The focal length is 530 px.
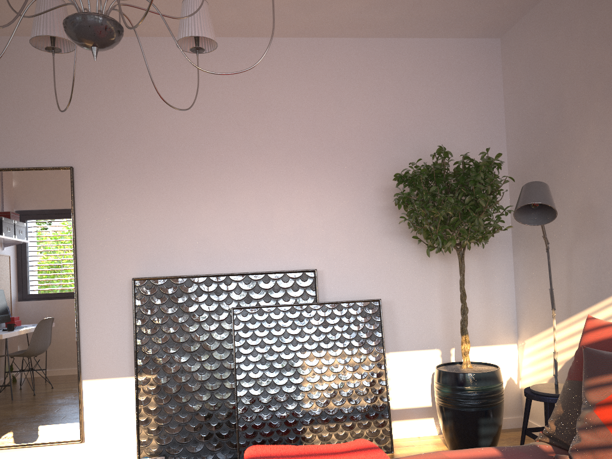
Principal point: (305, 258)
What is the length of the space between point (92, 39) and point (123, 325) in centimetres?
242

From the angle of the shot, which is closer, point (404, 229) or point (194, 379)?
point (194, 379)

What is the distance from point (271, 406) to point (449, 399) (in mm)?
1148

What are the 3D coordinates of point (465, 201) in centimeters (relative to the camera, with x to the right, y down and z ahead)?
(99, -35, 330)

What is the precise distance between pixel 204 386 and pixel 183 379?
0.15 m

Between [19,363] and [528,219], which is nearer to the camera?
[528,219]

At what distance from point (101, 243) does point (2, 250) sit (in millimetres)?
634

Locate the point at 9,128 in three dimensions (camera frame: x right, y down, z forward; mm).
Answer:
(-1995, -877, 3558)

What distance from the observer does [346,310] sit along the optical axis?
11.9 ft

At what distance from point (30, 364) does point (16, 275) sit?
0.60 metres

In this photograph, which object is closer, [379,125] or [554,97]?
[554,97]

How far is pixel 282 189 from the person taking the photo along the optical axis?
3.76 metres

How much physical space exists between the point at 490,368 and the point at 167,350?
2.14m

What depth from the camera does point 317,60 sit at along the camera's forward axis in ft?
12.5

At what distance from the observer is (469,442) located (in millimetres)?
3328

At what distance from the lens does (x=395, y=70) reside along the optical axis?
389 cm

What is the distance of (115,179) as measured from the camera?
3629mm

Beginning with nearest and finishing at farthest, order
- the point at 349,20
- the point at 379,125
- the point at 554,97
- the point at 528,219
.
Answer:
the point at 528,219
the point at 554,97
the point at 349,20
the point at 379,125

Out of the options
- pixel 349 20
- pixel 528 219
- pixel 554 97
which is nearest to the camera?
pixel 528 219

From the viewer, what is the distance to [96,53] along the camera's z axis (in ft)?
5.19

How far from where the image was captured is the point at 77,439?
3532 millimetres

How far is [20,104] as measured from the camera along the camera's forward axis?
357cm

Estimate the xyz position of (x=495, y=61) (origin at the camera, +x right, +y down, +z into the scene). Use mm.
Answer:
(1427, -1484, 3979)
